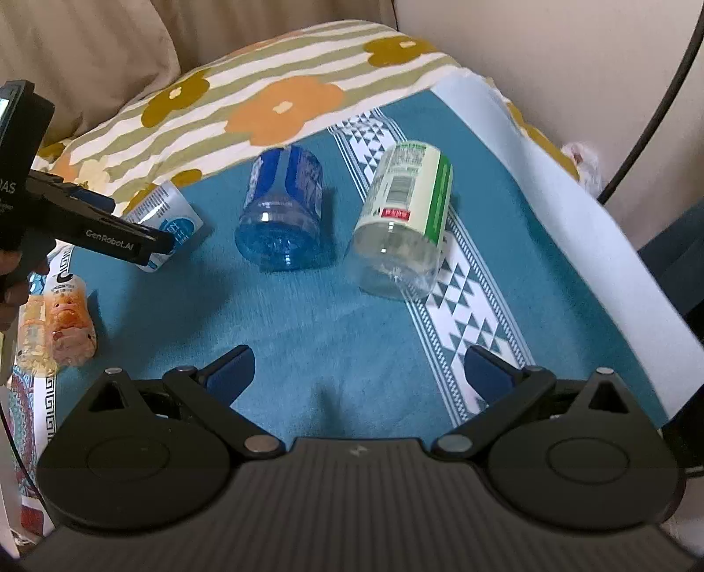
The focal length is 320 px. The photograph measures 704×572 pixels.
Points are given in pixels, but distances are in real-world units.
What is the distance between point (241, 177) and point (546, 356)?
340 millimetres

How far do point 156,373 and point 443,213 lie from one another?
0.269 metres

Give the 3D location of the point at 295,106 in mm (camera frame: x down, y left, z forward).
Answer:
(-393, 144, 712)

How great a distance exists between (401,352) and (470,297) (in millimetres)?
67

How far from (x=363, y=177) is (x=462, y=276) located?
137 millimetres

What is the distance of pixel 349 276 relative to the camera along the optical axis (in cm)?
25.9

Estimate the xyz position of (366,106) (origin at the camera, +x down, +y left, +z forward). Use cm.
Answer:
(-36.1, -2.4, 66.1)

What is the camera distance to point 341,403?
0.213 m

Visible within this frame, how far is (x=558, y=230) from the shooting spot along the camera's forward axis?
0.686 feet

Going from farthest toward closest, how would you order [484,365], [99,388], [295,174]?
[295,174], [484,365], [99,388]

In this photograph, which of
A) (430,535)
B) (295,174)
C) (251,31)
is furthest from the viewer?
(251,31)

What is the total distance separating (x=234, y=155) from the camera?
0.658 m

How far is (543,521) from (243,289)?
265mm

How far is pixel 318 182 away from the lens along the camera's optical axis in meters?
0.266

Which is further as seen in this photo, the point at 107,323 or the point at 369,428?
the point at 107,323

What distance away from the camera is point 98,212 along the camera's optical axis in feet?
0.560

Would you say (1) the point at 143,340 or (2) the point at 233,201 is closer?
(1) the point at 143,340

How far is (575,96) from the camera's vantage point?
0.555m

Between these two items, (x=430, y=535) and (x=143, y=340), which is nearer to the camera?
(x=430, y=535)

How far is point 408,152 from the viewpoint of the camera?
0.766 ft

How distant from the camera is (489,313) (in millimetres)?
228

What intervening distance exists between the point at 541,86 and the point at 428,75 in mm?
304

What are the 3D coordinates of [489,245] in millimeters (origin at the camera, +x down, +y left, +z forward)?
(-21, -110, 256)
